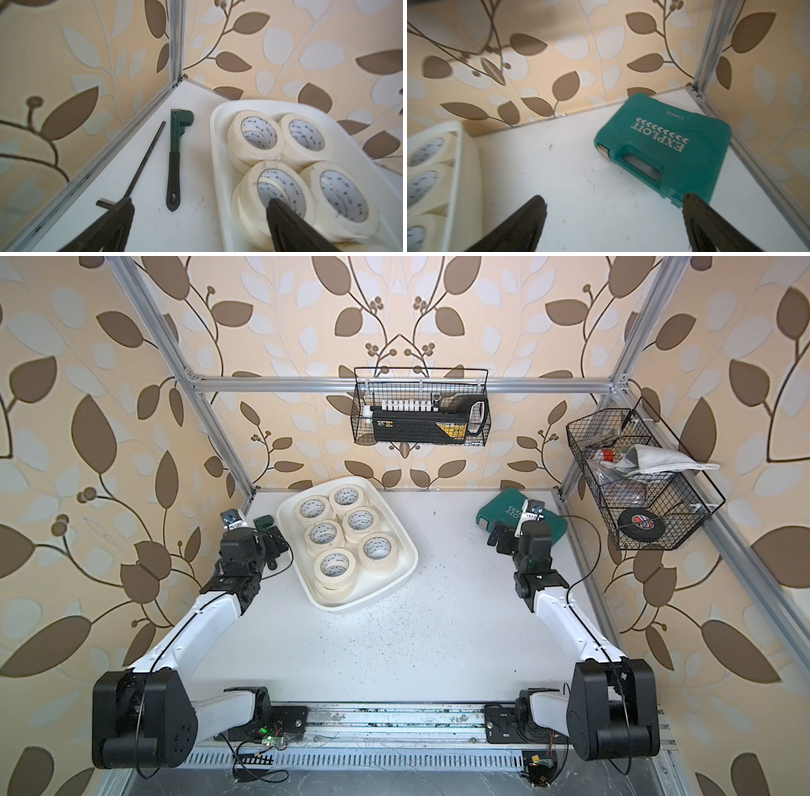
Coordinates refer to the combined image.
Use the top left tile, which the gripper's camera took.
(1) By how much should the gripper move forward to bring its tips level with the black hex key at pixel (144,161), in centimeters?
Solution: 17.1 centimeters
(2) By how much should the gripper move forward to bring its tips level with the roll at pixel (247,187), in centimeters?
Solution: 9.5 centimeters
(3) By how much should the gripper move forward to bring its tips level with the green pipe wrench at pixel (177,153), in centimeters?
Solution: 18.6 centimeters
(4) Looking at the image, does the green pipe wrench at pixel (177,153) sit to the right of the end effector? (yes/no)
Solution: no
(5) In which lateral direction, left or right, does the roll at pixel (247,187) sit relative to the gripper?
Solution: right
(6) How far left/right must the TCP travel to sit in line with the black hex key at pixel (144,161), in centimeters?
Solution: 11.8 centimeters to the left
